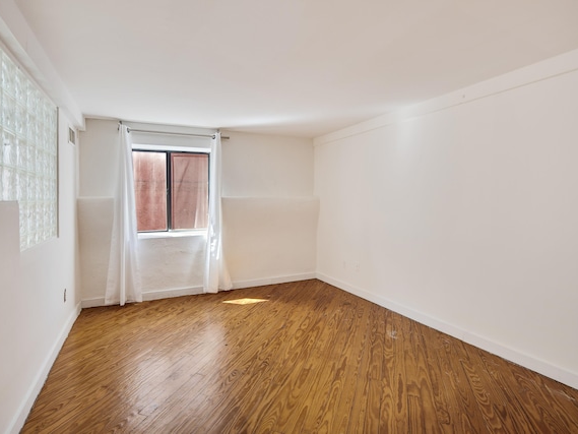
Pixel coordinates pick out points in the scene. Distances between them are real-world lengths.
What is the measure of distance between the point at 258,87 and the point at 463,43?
1574 millimetres

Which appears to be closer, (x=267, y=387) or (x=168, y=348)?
(x=267, y=387)

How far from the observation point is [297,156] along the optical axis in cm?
499

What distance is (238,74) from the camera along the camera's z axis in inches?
96.3

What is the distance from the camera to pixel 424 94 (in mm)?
2972

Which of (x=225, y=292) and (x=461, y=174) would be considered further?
(x=225, y=292)

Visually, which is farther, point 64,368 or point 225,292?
point 225,292

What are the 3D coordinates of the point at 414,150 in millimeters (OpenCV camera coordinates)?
(1362, -716, 3371)

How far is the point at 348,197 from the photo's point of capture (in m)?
4.39

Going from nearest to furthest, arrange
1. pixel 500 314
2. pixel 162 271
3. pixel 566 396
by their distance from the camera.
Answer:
pixel 566 396
pixel 500 314
pixel 162 271

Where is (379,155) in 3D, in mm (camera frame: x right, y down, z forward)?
(1115, -768, 3838)

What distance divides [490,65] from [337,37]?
131cm

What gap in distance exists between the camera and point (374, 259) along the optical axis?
3.96 m

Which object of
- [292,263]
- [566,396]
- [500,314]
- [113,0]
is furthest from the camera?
[292,263]

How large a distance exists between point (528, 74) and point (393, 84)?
3.18 feet

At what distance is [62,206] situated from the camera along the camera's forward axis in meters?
2.80

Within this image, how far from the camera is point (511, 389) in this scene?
215 centimetres

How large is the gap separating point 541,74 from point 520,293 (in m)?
1.67

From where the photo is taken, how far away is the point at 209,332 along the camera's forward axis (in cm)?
299

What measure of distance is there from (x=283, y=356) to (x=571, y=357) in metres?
2.07

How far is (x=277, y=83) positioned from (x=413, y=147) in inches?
66.1

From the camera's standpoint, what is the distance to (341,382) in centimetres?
220

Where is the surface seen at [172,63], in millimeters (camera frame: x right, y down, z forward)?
(-863, -1128, 2227)
